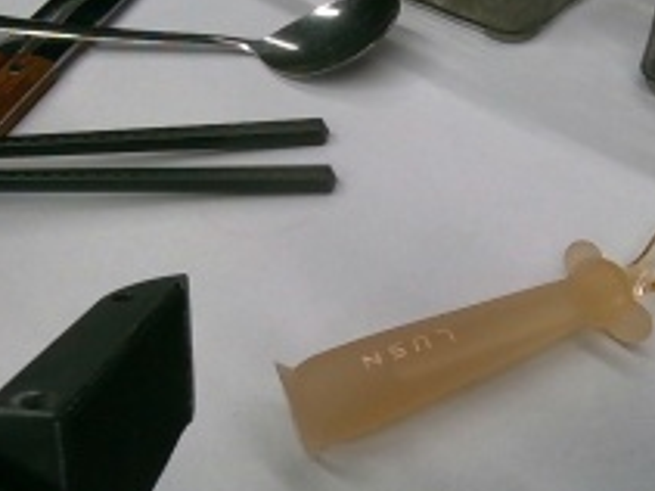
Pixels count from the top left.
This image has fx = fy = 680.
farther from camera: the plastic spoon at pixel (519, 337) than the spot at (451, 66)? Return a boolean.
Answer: false
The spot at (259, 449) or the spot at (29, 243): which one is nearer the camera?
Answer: the spot at (259, 449)
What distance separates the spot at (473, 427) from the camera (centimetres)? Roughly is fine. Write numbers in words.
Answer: fourteen centimetres
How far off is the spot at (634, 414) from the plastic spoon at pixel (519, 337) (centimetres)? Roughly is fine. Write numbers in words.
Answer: three centimetres
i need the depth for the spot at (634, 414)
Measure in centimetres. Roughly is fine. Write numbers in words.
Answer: thirteen centimetres
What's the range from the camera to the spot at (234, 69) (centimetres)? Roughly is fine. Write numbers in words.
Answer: twenty-three centimetres
